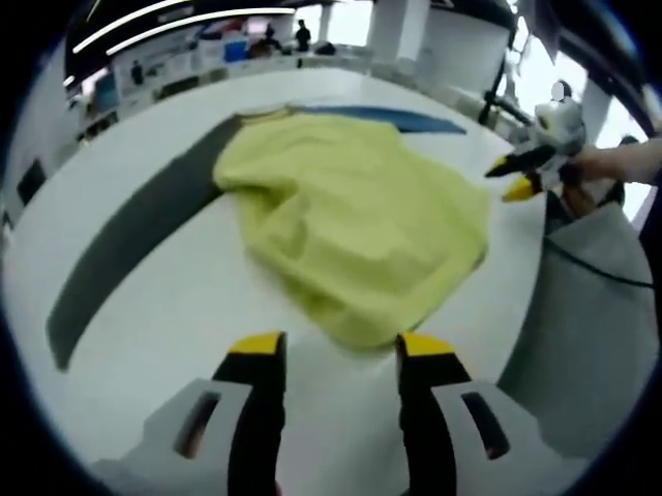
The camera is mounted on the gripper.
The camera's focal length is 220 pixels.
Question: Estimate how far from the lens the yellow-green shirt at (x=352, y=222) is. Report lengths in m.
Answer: around 0.194 m

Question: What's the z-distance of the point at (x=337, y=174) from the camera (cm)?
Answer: around 24.4 cm

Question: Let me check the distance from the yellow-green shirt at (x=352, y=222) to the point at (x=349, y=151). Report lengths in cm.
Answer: around 13.7 cm

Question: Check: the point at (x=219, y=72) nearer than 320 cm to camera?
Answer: yes

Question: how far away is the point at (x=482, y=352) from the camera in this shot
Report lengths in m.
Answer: around 0.136 m

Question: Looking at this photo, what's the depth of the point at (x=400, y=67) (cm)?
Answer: around 269.2 cm

